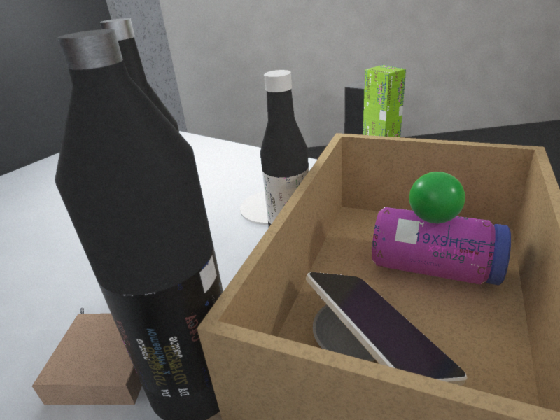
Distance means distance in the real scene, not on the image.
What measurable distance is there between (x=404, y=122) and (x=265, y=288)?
263.0 centimetres

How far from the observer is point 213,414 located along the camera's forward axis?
0.35m

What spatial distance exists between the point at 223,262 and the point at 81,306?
0.594ft

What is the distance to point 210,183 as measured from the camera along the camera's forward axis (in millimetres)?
740

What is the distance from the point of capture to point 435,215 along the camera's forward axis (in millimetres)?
416

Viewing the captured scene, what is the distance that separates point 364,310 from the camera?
37.5cm

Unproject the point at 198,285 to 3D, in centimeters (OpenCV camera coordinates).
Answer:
(-5.9, 5.5, 28.6)

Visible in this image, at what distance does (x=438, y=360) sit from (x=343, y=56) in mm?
2426

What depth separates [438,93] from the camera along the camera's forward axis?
2.66m

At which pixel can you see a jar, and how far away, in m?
[442, 246], 0.432 m

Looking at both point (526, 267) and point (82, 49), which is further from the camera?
point (526, 267)

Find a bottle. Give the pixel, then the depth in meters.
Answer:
(281, 145), 0.466 meters

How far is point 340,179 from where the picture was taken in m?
0.59

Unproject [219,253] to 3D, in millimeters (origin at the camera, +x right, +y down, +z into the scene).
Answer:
(-85, 61, 554)

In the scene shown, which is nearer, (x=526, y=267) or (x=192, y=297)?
(x=192, y=297)

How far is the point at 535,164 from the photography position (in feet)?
1.54

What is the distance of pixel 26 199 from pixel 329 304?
64.6 centimetres

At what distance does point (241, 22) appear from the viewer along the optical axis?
2.33 metres

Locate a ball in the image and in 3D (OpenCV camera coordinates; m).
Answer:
[437,197], at (0.161, -0.013, 0.408)

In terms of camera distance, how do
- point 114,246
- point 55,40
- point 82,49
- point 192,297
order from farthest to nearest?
point 55,40 → point 192,297 → point 114,246 → point 82,49
